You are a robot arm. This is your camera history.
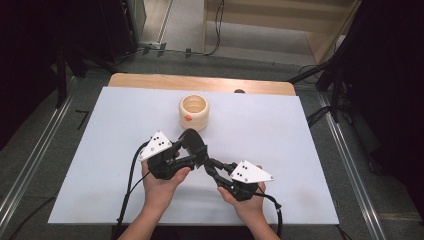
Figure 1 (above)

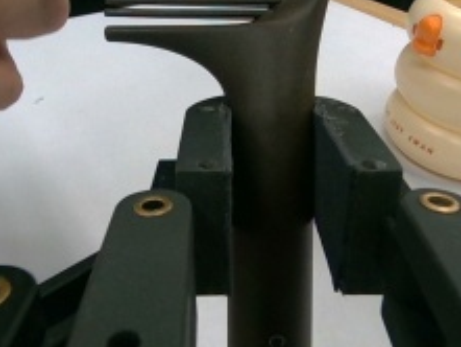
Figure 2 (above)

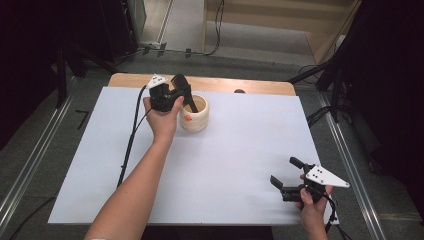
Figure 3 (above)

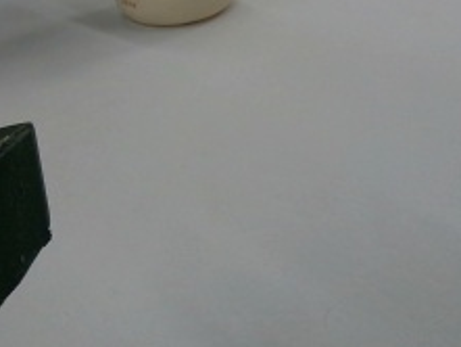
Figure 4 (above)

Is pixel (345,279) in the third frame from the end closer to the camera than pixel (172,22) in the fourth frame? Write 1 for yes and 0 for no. 1
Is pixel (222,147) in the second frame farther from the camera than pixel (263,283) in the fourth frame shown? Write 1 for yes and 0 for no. 0
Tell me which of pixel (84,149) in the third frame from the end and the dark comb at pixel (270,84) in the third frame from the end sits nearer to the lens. The dark comb at pixel (270,84) in the third frame from the end
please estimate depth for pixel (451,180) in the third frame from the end 0.280 meters
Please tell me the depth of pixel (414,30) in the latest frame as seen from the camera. 0.328 meters
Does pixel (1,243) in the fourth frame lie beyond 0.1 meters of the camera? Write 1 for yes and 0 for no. 0
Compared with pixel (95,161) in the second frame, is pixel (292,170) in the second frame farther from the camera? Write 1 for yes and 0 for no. 0
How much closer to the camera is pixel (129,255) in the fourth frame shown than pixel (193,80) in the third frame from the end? 0.187 meters
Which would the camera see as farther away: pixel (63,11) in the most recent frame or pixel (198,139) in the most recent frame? Pixel (63,11) in the most recent frame
